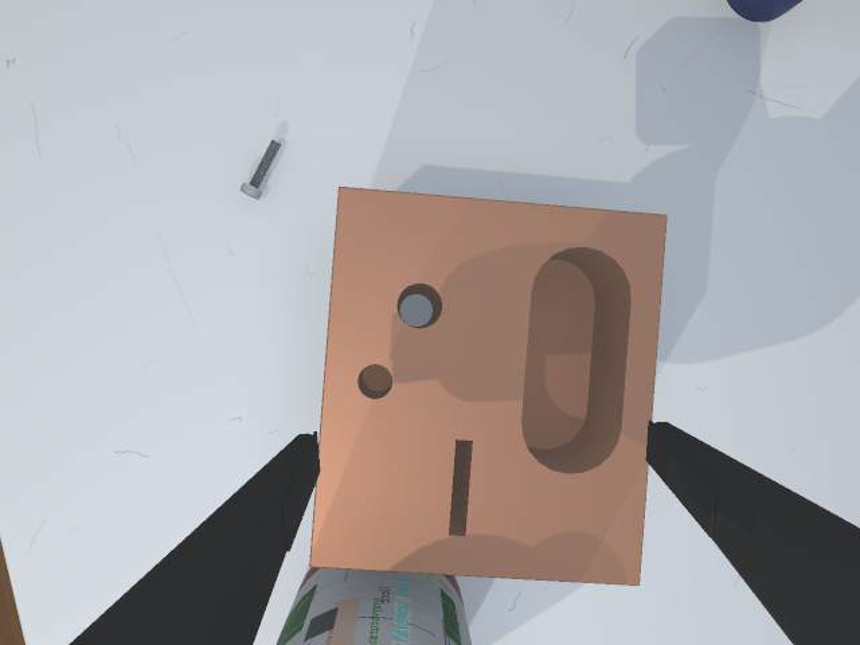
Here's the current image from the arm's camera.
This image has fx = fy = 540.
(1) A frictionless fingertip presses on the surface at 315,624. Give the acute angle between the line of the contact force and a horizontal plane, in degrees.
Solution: 0
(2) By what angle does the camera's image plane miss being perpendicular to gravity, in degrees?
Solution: 2
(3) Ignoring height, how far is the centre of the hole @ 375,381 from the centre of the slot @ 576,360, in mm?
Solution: 57
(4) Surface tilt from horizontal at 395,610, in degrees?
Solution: 90
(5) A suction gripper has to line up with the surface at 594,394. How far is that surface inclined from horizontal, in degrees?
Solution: 89
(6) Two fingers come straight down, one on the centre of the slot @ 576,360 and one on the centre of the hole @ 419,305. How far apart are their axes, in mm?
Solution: 47
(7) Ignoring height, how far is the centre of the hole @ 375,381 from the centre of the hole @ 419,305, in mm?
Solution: 24
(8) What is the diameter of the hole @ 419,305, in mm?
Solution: 13
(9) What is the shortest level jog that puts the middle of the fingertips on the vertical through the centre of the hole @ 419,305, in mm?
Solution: 32
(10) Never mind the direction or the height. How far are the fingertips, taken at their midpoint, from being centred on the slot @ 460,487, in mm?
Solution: 21
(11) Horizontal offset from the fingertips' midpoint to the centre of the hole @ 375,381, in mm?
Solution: 26
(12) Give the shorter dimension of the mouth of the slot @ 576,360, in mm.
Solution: 29
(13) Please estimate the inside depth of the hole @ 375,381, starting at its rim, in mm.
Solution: 17
